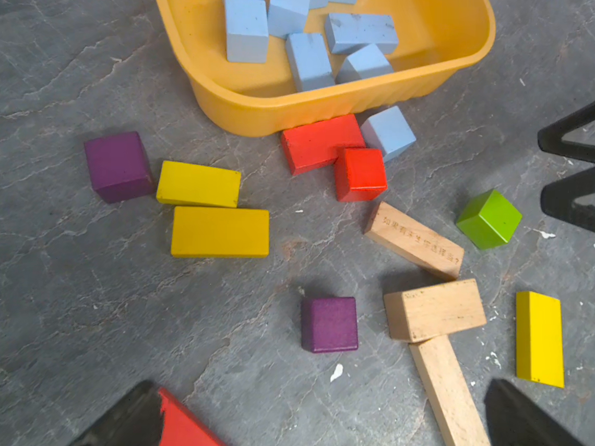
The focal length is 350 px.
Question: Determine how far the end effector tips are from the purple cube at (114, 155). Tell me briefly.
Answer: I'd put it at 177 millimetres.

Question: what's the side-to-side gap from the fingers to the green cube at (490, 218)
Tell me briefly.
Answer: About 127 millimetres to the right.

Question: Could you estimate how far the blue block at (243, 11) is from the fingertips of the gripper? Tell me briefly.
Answer: 239 millimetres, roughly.

